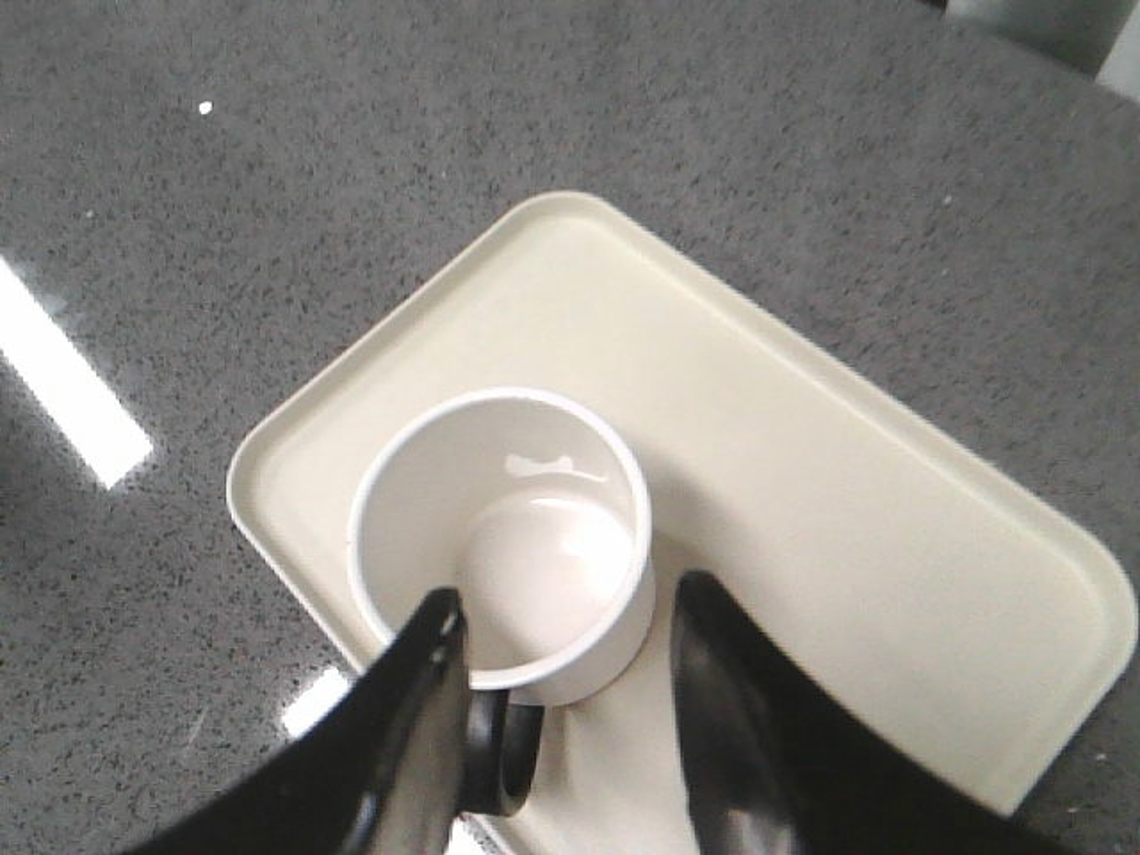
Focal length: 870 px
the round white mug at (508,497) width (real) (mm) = 91
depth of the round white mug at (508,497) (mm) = 345
